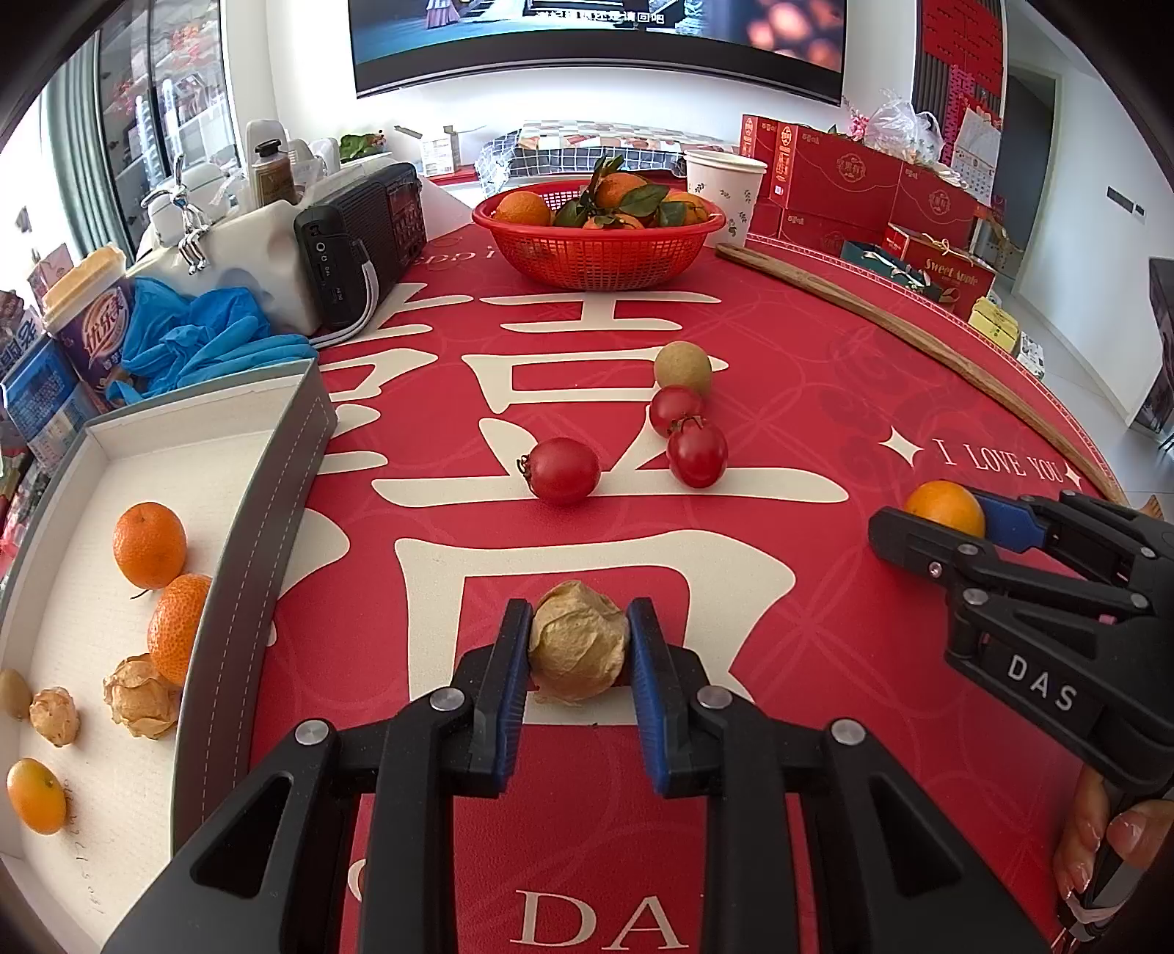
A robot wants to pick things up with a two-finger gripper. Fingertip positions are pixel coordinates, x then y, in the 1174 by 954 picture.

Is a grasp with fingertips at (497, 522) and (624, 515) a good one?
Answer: No

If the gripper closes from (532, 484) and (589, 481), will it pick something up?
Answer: No

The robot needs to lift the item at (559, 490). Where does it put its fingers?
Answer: [[543, 551], [578, 434]]

